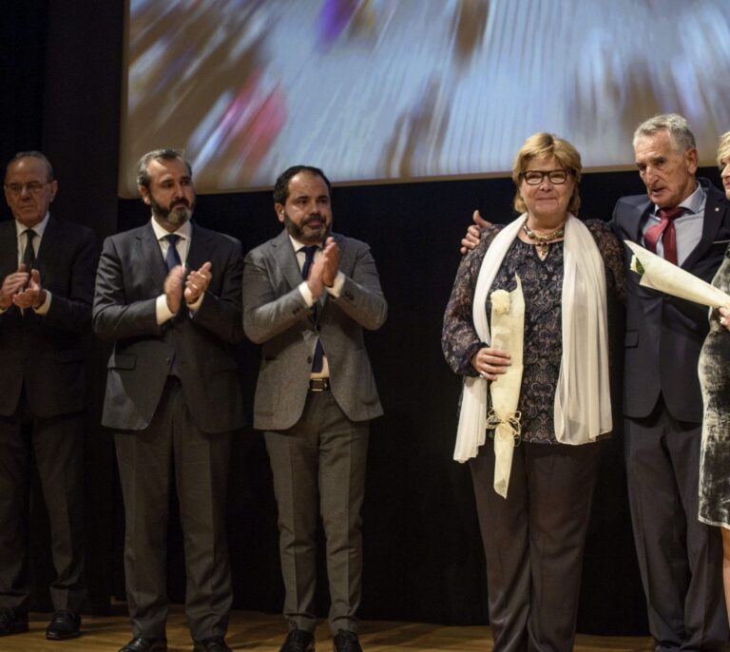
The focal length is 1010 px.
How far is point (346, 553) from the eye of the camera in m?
3.48

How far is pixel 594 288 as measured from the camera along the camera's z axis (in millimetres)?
3064

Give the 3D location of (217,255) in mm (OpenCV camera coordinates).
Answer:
(-538, -258, 3676)

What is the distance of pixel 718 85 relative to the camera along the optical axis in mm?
3697

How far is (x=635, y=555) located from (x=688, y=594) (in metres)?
0.78

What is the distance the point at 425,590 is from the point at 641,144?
2.00 m

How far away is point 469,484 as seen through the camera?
13.5ft

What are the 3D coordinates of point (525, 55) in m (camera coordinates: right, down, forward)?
(0.63, -1.06, 3.94)

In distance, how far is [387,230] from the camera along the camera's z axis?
4207 millimetres

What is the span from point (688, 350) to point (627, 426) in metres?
0.31

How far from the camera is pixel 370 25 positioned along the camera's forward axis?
4172 mm

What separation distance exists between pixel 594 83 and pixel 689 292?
4.18 feet

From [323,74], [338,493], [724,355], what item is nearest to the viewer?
[724,355]

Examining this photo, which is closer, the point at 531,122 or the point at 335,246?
the point at 335,246

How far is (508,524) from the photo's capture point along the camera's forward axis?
307 cm

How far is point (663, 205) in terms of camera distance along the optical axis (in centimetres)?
322

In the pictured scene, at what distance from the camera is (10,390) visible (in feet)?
12.8

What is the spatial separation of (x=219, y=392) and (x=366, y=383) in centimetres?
52

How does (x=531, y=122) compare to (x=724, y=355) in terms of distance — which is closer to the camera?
(x=724, y=355)

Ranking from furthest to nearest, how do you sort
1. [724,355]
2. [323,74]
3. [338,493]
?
1. [323,74]
2. [338,493]
3. [724,355]

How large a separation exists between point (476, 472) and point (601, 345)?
1.79ft

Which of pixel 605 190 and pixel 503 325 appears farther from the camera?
pixel 605 190

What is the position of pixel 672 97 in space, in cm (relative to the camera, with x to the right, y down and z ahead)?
(114, -85, 375)
